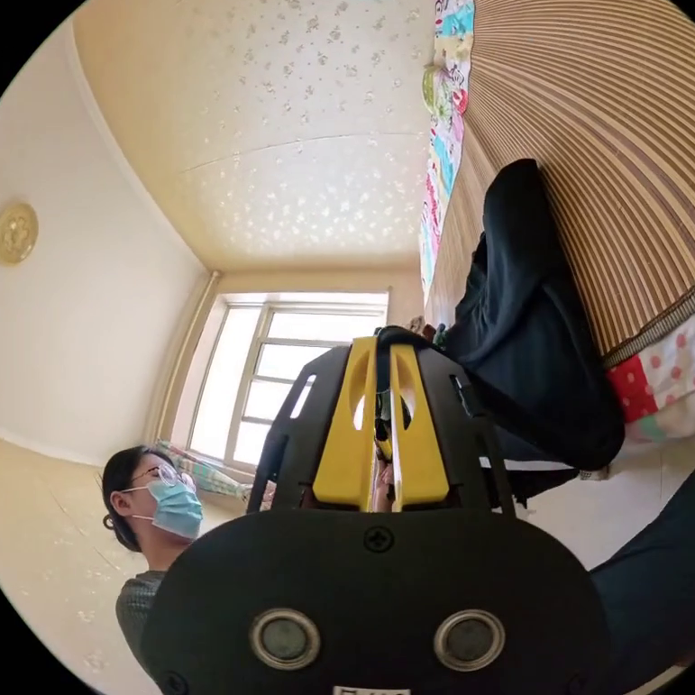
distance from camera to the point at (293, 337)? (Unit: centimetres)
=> 281.7 centimetres
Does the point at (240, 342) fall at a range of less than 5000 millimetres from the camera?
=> yep
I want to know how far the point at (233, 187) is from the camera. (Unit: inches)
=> 71.2 inches
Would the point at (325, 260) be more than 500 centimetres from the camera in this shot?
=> nope
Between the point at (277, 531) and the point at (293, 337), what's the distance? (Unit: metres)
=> 2.836 metres
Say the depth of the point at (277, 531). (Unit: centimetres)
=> 4.7 centimetres
